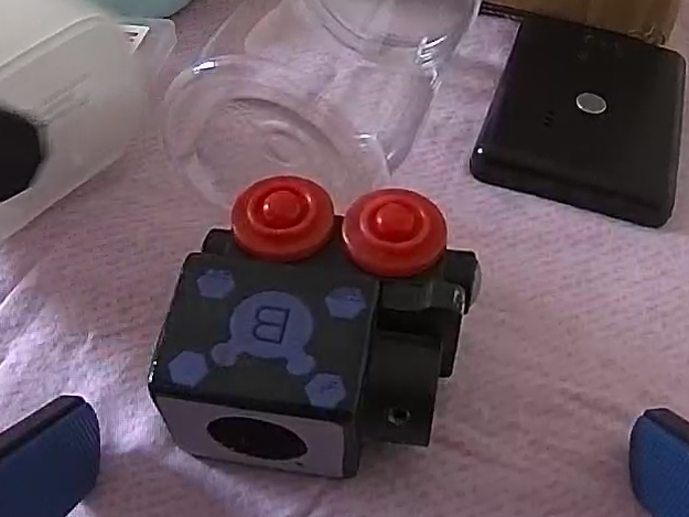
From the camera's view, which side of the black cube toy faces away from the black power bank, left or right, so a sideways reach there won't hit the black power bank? Left
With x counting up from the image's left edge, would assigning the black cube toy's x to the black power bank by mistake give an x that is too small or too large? Too small
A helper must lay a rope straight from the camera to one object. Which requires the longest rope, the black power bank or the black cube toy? The black power bank
